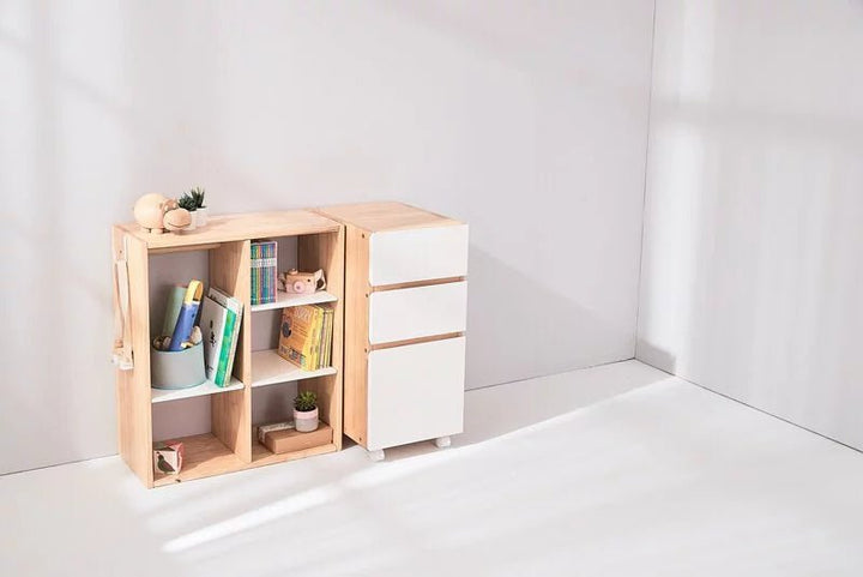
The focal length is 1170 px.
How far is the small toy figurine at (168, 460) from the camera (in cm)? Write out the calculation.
Edge pixels: (168, 441), (168, 475)
True size ≈ 9.9 cm
Size in pixels = 475 - 441 = 34 px
Depth = focal length · true size / size in pixels = 1170 · 9.9 / 34 = 340.7 cm
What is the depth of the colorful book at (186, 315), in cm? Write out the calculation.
Edge pixels: (198, 280), (175, 351)
True size ≈ 22.1 cm
Size in pixels = √((198 - 175)² + (351 - 280)²) = 75 px
Depth = focal length · true size / size in pixels = 1170 · 22.1 / 75 = 344.8 cm
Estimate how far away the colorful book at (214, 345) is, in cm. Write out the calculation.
Edge pixels: (217, 302), (207, 379)
True size ≈ 23.8 cm
Size in pixels = √((217 - 207)² + (379 - 302)²) = 78 px
Depth = focal length · true size / size in pixels = 1170 · 23.8 / 78 = 357.0 cm
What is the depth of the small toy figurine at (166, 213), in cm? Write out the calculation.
Edge pixels: (132, 213), (190, 213)
True size ≈ 16.5 cm
Size in pixels = 190 - 132 = 58 px
Depth = focal length · true size / size in pixels = 1170 · 16.5 / 58 = 332.8 cm
